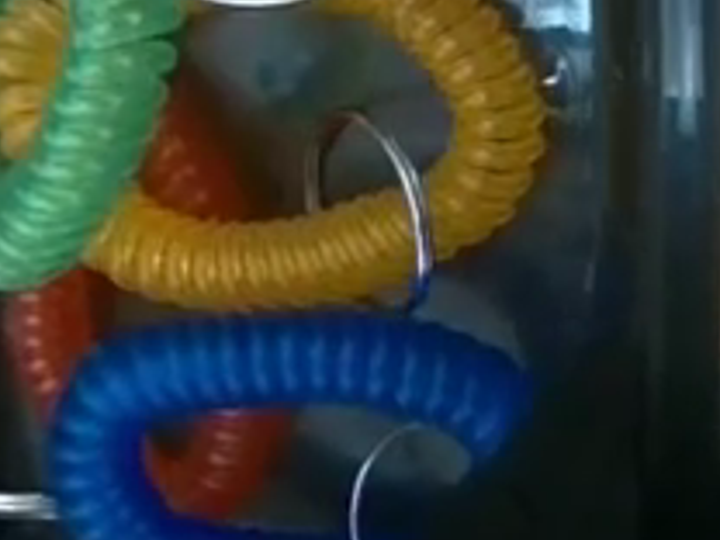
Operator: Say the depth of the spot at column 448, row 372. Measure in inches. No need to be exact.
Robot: 5 inches.
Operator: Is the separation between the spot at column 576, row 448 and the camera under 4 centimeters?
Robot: No.
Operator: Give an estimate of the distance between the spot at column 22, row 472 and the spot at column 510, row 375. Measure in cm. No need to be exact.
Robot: 8 centimeters.
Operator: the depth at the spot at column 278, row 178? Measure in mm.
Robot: 132 millimeters.
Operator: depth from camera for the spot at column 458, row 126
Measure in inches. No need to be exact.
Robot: 5 inches.
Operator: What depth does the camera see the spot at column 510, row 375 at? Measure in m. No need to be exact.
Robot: 0.12 meters.
